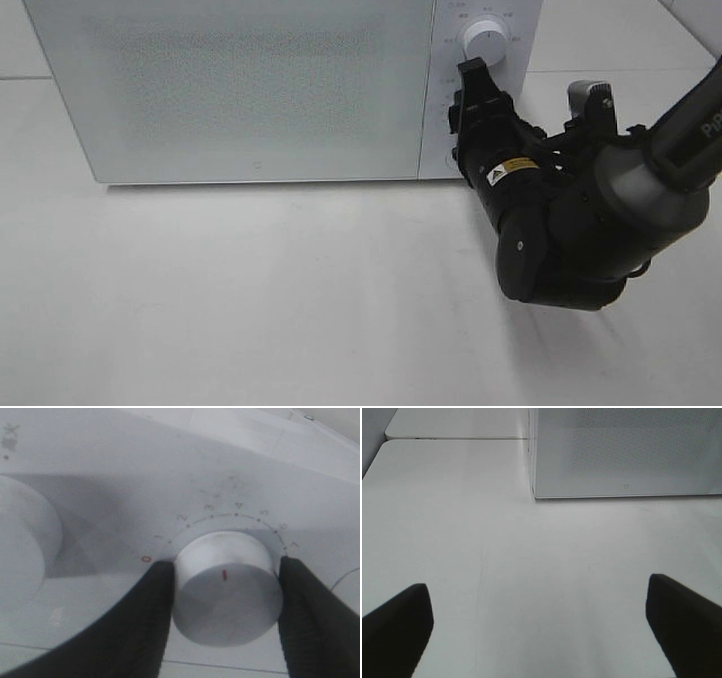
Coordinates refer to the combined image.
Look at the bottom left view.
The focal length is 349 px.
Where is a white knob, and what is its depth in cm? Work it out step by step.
Pixel: (18, 537)
Endpoints: (31, 488), (31, 597)
Apparent size = 597 - 488 = 109 px
Actual size ≈ 3.1 cm
Distance from the camera = focal length × actual size / apparent size = 349 × 3.1 / 109 = 9.9 cm
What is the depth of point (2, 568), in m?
0.09
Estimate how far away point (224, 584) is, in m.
0.11
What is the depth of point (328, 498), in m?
0.12
